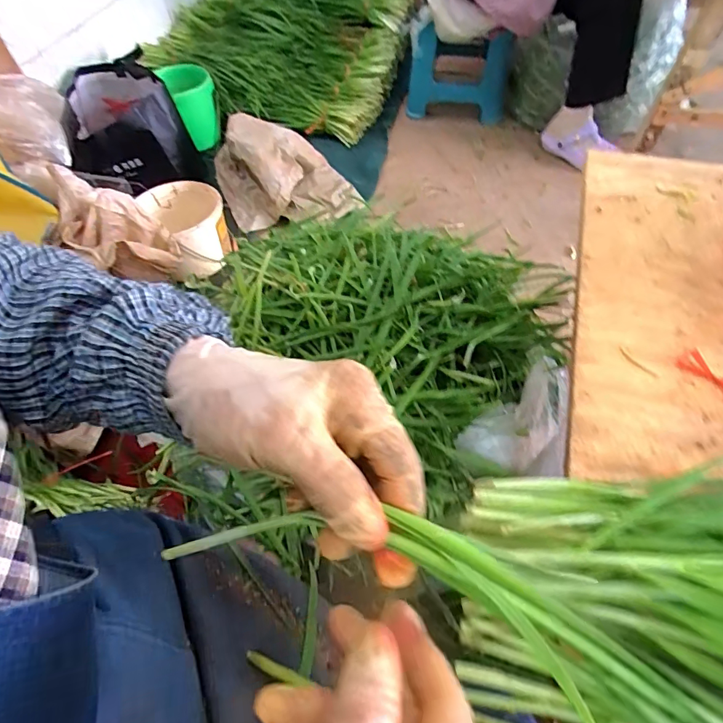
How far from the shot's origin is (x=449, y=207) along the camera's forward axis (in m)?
1.290

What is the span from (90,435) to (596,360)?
2.436 feet

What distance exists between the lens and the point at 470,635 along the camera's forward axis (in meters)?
0.242

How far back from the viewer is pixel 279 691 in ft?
0.550

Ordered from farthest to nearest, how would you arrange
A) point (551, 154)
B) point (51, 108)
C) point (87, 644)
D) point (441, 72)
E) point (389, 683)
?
point (441, 72), point (551, 154), point (51, 108), point (87, 644), point (389, 683)

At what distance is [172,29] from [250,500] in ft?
4.629

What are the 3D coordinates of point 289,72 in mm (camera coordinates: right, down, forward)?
(-220, -866, 1336)

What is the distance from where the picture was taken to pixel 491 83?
1.357 meters

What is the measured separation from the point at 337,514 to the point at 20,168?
1.061m

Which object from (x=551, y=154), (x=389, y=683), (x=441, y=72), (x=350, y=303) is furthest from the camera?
(x=441, y=72)

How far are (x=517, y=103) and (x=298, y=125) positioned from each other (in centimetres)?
65.9

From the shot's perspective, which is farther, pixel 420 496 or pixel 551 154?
pixel 551 154

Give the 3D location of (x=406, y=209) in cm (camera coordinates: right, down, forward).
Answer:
(12.4, -43.3, 127.8)

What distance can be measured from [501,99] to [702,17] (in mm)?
500

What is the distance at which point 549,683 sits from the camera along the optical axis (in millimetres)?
228

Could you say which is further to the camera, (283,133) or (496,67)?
(496,67)

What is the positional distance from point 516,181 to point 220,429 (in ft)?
4.183

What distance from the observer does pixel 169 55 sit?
128.2 centimetres

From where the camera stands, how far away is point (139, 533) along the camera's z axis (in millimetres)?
334

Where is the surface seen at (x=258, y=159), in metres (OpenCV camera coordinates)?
(-0.265, -0.514, 1.126)

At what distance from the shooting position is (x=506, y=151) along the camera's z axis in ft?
4.425

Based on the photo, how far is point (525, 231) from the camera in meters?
1.181
